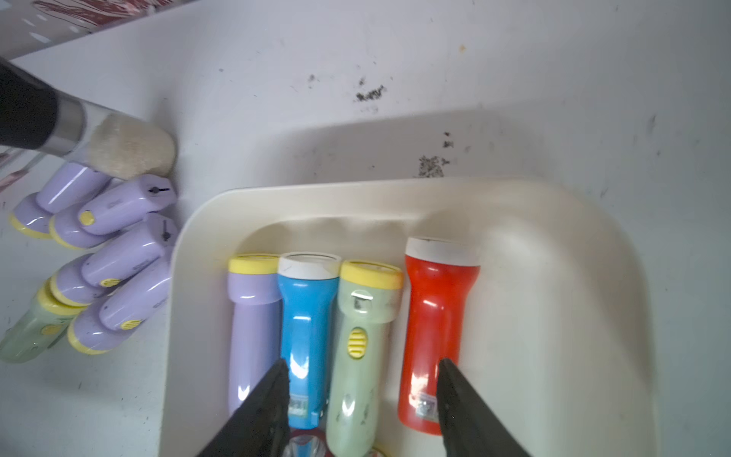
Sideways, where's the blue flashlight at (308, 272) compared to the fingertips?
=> 38 mm to the left
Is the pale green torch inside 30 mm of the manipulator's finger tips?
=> no
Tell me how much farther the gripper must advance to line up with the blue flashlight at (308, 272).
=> 80 mm
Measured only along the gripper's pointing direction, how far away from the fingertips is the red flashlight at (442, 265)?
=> 65 mm
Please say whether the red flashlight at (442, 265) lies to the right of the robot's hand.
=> yes
